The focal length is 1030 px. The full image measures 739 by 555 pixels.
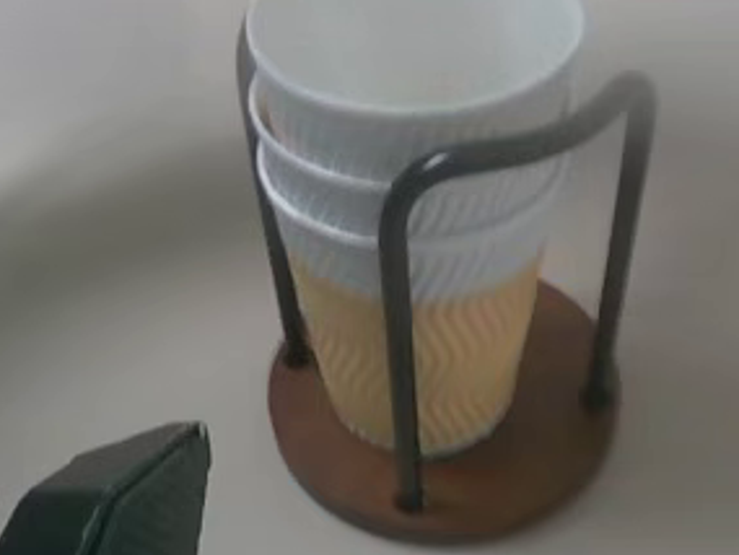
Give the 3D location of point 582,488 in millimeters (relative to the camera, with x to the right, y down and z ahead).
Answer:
(58, 58, 277)

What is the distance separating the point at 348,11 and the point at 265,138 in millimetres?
37

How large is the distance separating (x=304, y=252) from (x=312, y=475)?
7.4 cm

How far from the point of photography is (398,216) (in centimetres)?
20.6

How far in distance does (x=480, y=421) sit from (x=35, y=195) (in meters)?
0.20

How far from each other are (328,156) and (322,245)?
0.080 ft

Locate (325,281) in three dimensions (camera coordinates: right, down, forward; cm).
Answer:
(-1.0, 0.1, 23.9)

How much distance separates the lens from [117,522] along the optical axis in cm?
7.4

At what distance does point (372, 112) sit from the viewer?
0.660 ft

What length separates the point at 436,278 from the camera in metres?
0.23

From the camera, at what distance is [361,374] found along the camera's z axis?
0.26m

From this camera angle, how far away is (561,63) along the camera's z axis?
8.17 inches

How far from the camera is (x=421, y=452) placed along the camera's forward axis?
27.5 cm

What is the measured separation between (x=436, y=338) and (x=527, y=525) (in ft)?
0.21

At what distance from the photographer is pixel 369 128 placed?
20.3cm

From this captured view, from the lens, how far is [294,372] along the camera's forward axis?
1.002 ft

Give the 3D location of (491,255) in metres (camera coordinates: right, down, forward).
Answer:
(0.027, -0.005, 0.226)
